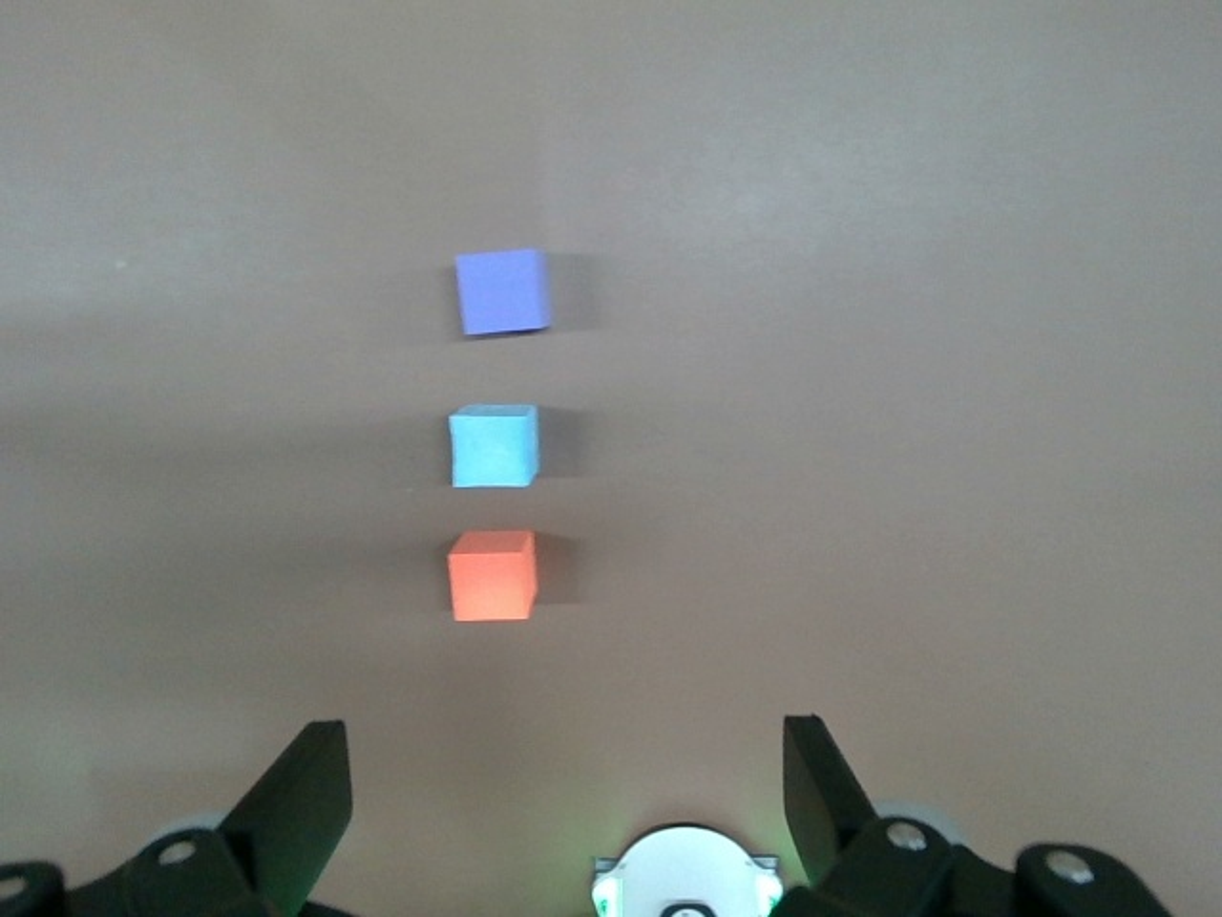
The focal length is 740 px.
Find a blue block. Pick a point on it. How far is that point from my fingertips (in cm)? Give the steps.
Where the fingertips would meet: at (567, 730), depth ≈ 16.4 cm
Blue block: at (503, 285), depth ≈ 57.0 cm
Forward = object depth − fingertip depth = 57.0 − 16.4 = 40.6 cm
Right of the fingertips ≈ -7.6 cm
Down from the fingertips ≈ -19.5 cm
Distance = √(forward² + right² + down²) = √(40.6² + (-7.6)² + (-19.5)²) = 45.7 cm
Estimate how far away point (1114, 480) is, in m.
0.63
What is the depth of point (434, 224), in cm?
61.3
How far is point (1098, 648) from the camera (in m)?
0.67
